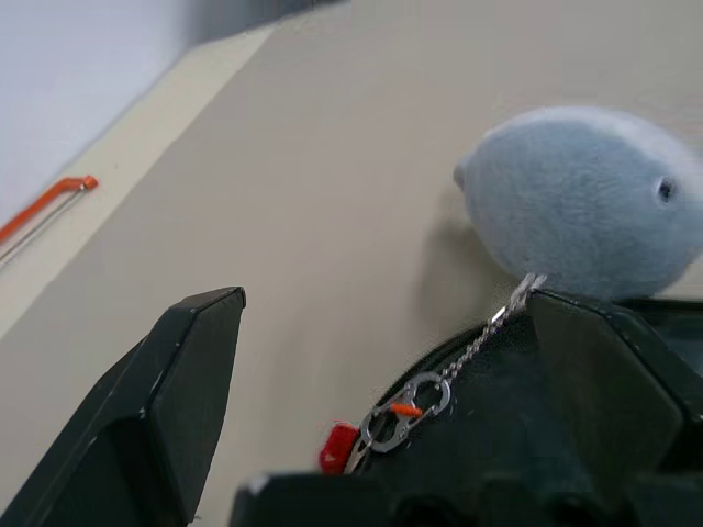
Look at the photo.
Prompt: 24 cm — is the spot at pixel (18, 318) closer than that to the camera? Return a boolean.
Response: False

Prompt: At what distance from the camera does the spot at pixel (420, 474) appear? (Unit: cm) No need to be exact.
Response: 14 cm.

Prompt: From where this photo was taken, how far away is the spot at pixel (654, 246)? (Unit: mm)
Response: 124 mm.

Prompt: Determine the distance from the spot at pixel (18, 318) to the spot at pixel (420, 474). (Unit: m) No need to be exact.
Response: 0.36 m.

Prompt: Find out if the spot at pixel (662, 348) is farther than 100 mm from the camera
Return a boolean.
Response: False

